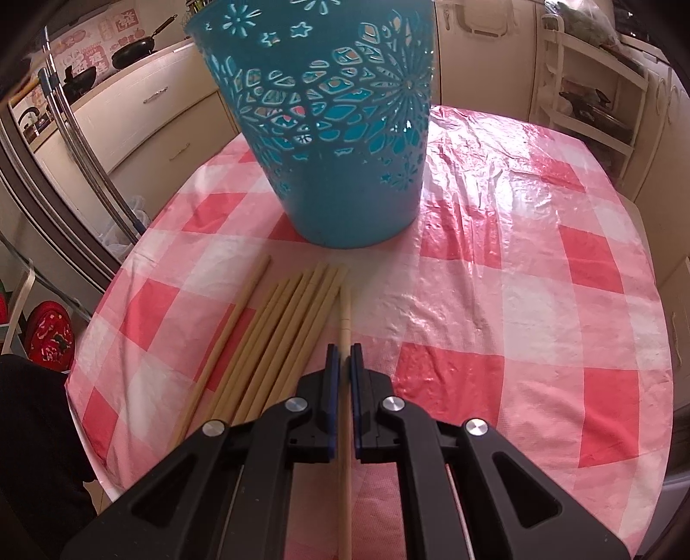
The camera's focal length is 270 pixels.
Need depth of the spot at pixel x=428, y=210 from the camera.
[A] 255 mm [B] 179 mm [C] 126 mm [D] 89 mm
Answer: B
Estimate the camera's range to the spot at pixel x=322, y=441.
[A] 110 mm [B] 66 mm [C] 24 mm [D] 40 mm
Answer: B
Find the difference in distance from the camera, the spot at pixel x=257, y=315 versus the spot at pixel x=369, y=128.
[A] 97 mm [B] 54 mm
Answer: B
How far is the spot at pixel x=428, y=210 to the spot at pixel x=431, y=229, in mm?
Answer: 19 mm
